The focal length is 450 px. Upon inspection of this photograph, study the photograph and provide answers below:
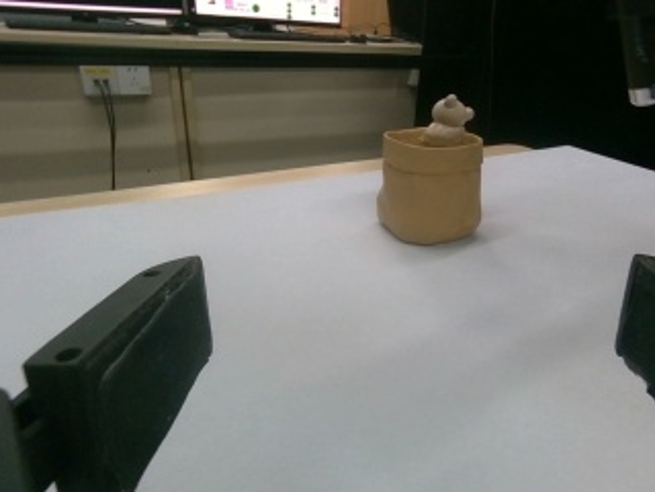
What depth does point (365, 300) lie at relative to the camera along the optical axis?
0.273 metres

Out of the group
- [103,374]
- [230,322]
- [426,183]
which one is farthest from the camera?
[426,183]

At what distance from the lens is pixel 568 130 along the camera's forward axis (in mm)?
1195

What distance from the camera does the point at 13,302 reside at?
0.266 metres

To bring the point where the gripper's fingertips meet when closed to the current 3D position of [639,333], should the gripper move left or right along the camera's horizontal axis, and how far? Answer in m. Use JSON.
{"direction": "right", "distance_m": 0.042}

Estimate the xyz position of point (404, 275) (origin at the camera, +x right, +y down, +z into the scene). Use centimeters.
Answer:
(5.3, 2.0, 30.0)

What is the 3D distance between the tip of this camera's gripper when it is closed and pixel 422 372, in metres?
0.123

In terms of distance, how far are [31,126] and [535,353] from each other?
1418 millimetres

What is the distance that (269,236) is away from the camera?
349 mm

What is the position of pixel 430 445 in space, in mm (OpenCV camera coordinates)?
(43, 83, 180)

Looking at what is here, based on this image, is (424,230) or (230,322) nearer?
(230,322)

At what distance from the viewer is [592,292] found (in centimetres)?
28.5

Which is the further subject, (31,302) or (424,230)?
(424,230)

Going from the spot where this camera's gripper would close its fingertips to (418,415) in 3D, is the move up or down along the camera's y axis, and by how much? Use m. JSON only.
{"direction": "down", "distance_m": 0.068}

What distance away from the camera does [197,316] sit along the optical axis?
91mm

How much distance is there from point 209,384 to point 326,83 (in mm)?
1543

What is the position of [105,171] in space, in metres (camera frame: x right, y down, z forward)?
(-0.663, -0.224, 1.393)

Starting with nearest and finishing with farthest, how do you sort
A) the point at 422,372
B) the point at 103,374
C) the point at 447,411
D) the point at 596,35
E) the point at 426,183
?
the point at 103,374
the point at 447,411
the point at 422,372
the point at 426,183
the point at 596,35

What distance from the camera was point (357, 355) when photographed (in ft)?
0.753

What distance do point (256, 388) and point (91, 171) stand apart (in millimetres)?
1372

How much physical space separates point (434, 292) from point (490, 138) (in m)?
1.389

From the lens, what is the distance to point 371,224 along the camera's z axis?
0.373m

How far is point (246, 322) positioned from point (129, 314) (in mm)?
185

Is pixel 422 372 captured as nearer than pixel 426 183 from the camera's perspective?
Yes

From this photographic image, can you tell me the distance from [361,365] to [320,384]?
2.4cm

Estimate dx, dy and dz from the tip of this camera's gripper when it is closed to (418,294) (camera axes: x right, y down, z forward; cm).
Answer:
(3.9, 2.3, 16.8)

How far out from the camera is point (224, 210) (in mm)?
391
